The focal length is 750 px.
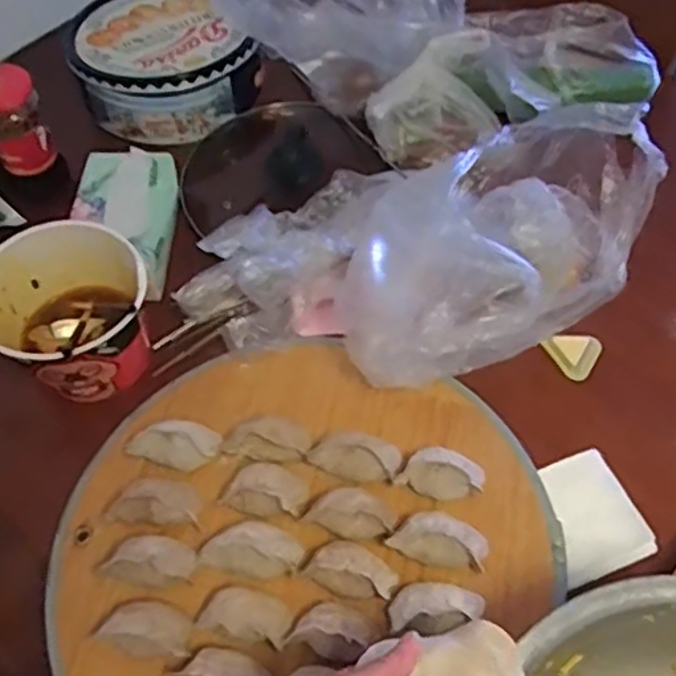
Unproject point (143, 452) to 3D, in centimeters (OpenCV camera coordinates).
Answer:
(-16.7, 9.9, 64.6)

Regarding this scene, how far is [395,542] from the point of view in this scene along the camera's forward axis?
1.959 ft

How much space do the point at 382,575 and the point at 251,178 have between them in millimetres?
505

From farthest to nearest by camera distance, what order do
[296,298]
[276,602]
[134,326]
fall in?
[296,298]
[134,326]
[276,602]

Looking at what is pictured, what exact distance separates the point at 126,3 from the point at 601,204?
1.959 ft

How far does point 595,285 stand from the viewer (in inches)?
27.34

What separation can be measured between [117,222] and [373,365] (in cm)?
27.9

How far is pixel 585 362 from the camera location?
0.708 metres

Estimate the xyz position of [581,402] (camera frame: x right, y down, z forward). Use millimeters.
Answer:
(223, 59, 690)

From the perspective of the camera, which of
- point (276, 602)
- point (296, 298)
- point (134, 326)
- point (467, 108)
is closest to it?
point (276, 602)

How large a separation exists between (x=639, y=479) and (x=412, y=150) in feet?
1.353

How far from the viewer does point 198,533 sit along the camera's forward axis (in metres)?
0.621

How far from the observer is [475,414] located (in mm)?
675

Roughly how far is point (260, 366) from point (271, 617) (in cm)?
22.8

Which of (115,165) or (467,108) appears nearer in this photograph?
(115,165)

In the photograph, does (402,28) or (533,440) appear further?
(402,28)

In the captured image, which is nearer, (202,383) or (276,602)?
(276,602)

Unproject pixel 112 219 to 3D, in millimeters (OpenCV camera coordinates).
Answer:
(-213, -111, 710)

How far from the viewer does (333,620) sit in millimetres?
544

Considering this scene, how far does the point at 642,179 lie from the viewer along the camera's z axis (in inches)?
26.60

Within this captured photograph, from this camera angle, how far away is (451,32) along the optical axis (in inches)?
32.16

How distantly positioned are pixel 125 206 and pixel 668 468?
54.9 cm

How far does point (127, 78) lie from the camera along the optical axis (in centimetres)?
81.1
